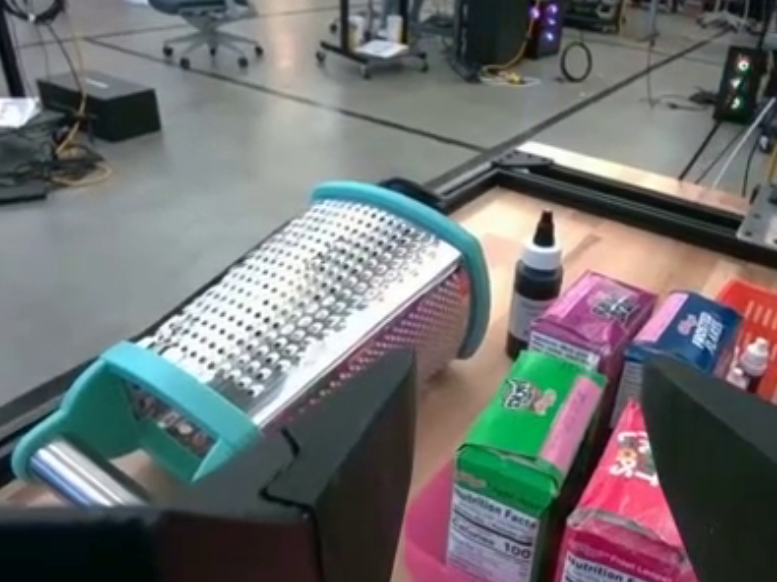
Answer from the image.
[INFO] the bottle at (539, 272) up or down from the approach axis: Down.
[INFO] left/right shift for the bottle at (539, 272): 35 mm right.
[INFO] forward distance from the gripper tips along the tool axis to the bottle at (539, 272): 319 mm.
